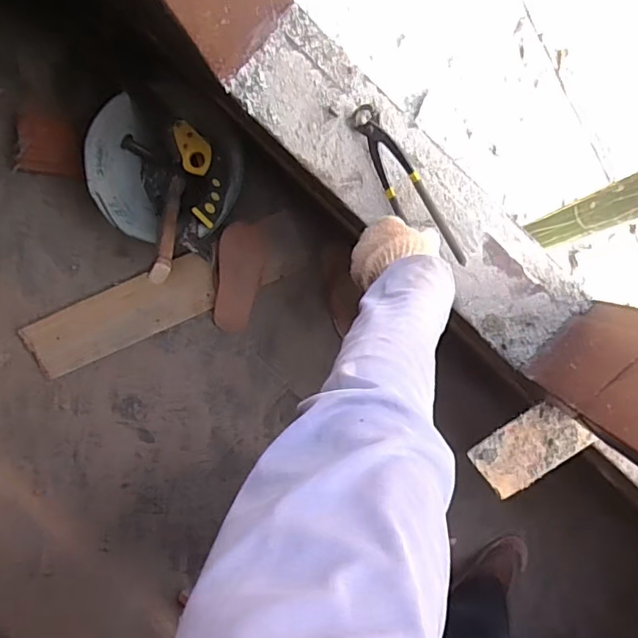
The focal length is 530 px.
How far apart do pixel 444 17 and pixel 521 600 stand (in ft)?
5.527

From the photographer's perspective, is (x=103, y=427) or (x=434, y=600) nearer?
(x=434, y=600)

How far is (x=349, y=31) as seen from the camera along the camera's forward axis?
5.556 ft

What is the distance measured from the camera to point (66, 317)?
43.33 inches

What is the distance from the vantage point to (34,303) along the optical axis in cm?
109.8

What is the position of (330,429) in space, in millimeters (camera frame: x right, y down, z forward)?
(6, 60, 286)

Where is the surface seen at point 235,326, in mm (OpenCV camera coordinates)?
(-175, 16, 1098)

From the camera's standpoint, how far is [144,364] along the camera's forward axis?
1.108 m

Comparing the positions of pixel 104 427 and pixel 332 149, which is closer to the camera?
pixel 332 149

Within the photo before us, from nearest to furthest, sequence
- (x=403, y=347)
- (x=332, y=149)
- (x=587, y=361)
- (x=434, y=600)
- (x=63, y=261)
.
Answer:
1. (x=434, y=600)
2. (x=403, y=347)
3. (x=587, y=361)
4. (x=332, y=149)
5. (x=63, y=261)

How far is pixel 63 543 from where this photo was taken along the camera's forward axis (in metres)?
1.148

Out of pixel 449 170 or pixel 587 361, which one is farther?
pixel 449 170

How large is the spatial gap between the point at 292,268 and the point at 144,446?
1.652 feet

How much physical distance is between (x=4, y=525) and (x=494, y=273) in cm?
113.1

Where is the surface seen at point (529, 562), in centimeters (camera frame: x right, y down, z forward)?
(46.6, 53.7, 116.2)

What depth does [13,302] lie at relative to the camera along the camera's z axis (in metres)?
1.106

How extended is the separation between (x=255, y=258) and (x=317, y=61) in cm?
48.3

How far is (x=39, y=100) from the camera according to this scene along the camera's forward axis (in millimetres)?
967

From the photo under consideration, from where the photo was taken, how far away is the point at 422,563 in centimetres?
21.5

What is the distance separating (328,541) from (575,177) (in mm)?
1907

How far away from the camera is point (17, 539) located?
44.61 inches

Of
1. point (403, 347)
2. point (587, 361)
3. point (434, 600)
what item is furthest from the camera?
point (587, 361)

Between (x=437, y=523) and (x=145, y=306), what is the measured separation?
943 mm
